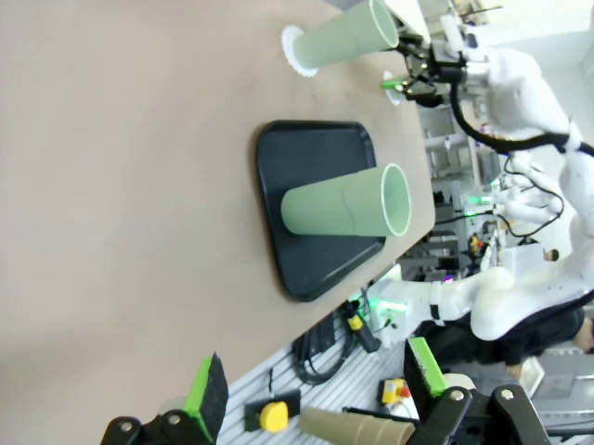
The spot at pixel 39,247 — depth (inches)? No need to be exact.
approximately 9 inches

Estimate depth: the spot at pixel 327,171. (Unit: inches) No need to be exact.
approximately 22 inches

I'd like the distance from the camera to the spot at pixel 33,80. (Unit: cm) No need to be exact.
approximately 22 centimeters

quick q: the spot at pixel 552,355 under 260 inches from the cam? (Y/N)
Y

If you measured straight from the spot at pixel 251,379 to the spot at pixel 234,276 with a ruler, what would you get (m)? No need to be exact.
approximately 0.30 meters

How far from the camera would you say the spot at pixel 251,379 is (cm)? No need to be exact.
approximately 59 centimeters

